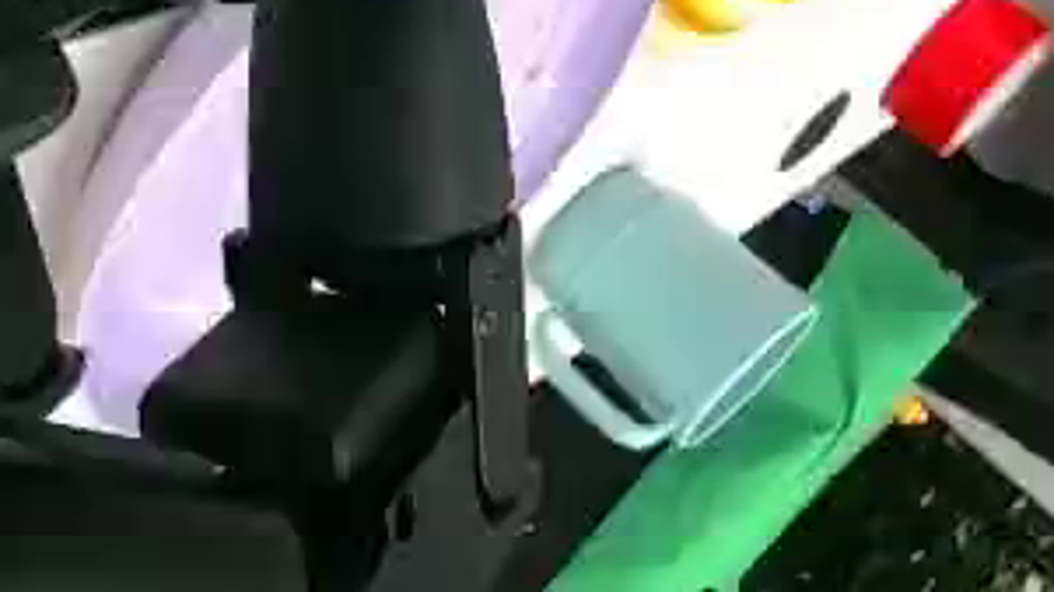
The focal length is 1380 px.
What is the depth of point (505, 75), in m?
0.403
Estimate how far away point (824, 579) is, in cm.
415.7
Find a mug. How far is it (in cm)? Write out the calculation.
Pixel: (656, 288)
Edge pixels: (574, 404), (720, 229)
Span in pixels = √((720 − 574)² + (404 − 229)²) = 228 px
Physical span ≈ 9.1 cm
Depth = focal length × physical span ÷ span in pixels = 1380 × 9.1 ÷ 228 = 55.1 cm
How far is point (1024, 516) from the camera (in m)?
4.102
